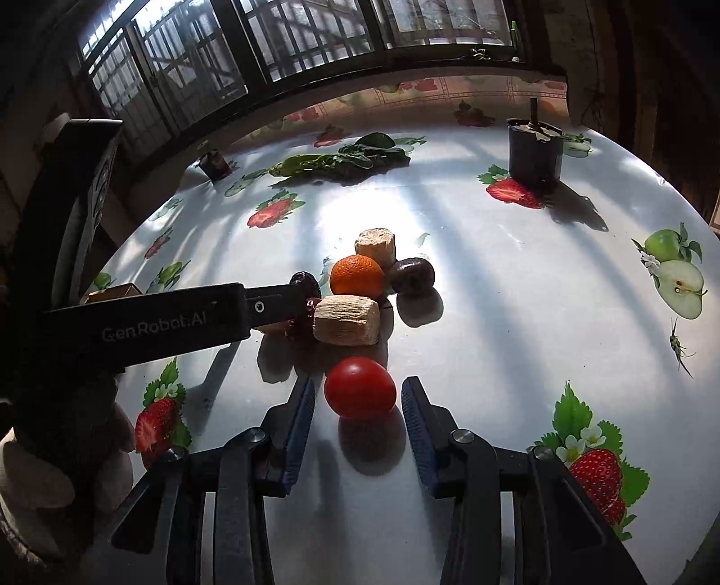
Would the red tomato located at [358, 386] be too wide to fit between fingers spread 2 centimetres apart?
Yes.
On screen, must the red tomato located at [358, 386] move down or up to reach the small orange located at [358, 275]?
up
